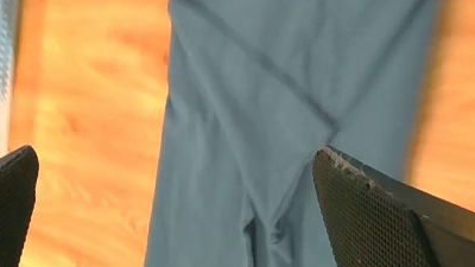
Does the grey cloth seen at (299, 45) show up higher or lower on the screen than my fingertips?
higher
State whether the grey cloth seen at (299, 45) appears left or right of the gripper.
right
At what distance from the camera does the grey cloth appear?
approximately 372 mm
